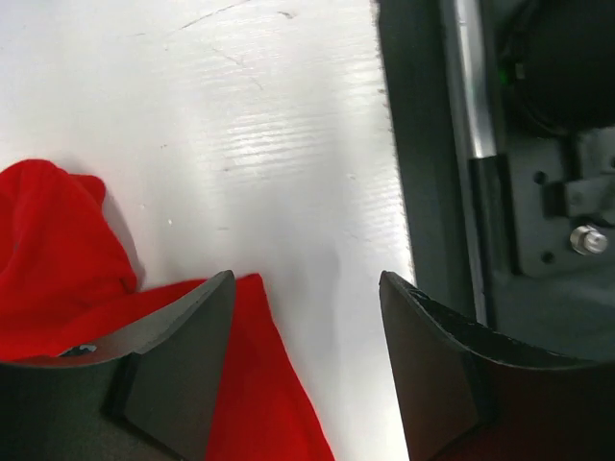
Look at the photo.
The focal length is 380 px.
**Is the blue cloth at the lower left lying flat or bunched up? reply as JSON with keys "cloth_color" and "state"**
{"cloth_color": "red, not blue", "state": "folded and bunched in places, not fully flat"}

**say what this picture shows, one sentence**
A wrist-camera view of two dark gripper fingers above a pale surface, with a bright red cloth at the lower left and dark equipment with a metal rod on the right.

**How far must the arm move sideways so the gripper is aligned with the red cloth at x=58, y=250? In cm, please. Just the number. Use signs: + is left.**
+10.1

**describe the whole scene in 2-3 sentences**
Two dark gripper fingers reach in from the bottom edge over a whitish, scuffed surface. A rumpled red fabric covers the lower left and extends past the edge of the frame. Along the right side is a dark structure with a shiny metal rod and a screw or bolt head, slightly out of focus.

